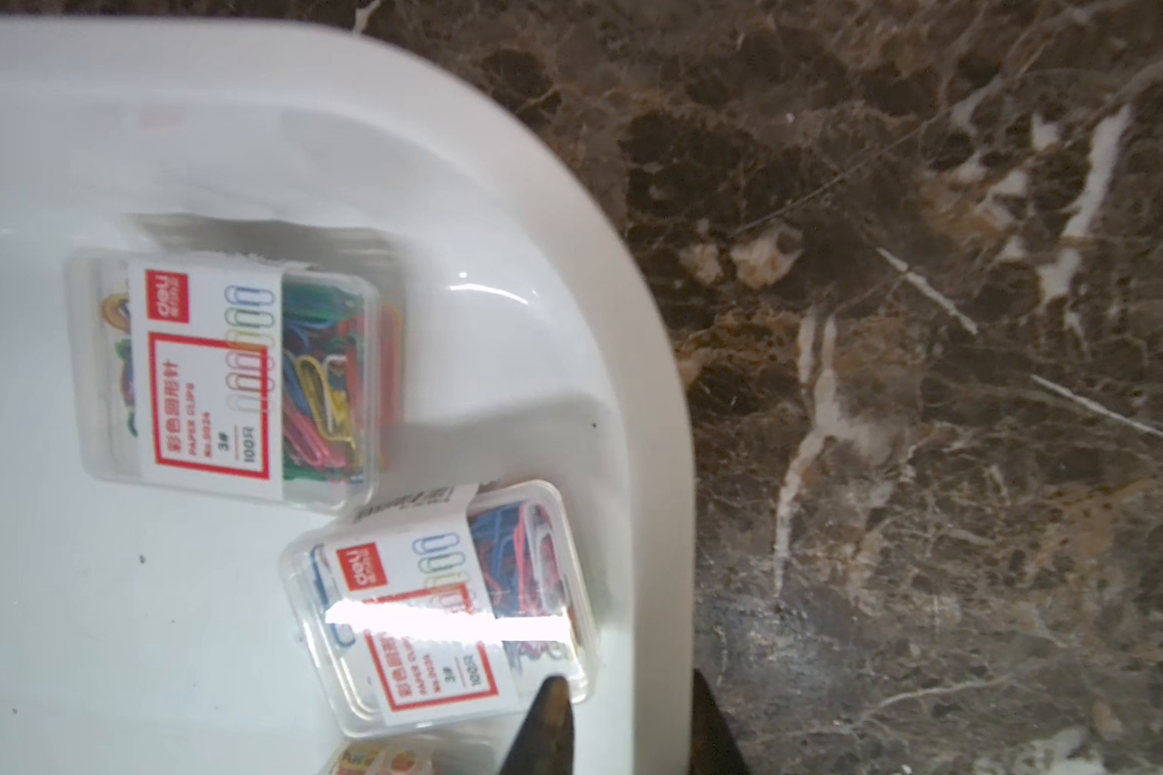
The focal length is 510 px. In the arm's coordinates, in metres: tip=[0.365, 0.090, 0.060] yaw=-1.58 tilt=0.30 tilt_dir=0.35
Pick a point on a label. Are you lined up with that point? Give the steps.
Label: at (207, 318)
Going straight down, the gripper lands at: (623, 706)
Gap right in the image ~ -0.094 m
Gap up in the image ~ 0.066 m
Image right, in the arm's axes = (cos(yaw), sin(yaw)) = (cos(-1.58), sin(-1.58)) = (-0.009, -1.000)
Image up, in the arm's axes = (-sin(yaw), cos(yaw)) = (1.000, -0.009)
Move = gap right * image right + gap up * image up = -0.094 * (-0.009, -1.000) + 0.066 * (1.000, -0.009) = (0.067, 0.093) m
Goal = tip + move = (0.365, 0.090) + (0.067, 0.093) = (0.432, 0.183) m
Length of the move = sqrt(0.067**2 + 0.093**2) = 0.115 m
Lined up (within 0.02 m)? 0.115 >= 0.02, so no
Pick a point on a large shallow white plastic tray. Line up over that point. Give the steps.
Large shallow white plastic tray: at (111, 692)
Going straight down, the gripper lands at: (623, 706)
Gap right in the image ~ -0.171 m
Gap up in the image ~ -0.046 m, after correcting for the viewing angle (in raw pixels, the point is above the landing spot)
Image right, in the arm's axes = (cos(yaw), sin(yaw)) = (cos(-1.58), sin(-1.58)) = (-0.009, -1.000)
Image up, in the arm's axes = (-sin(yaw), cos(yaw)) = (1.000, -0.009)
Move = gap right * image right + gap up * image up = -0.171 * (-0.009, -1.000) + (-0.046) * (1.000, -0.009) = (-0.044, 0.171) m
Goal = tip + move = (0.365, 0.090) + (-0.044, 0.171) = (0.321, 0.261) m
Length of the move = sqrt((-0.044)**2 + 0.171**2) = 0.177 m
Lined up before the move (within 0.02 m)? 0.177 >= 0.02, so no
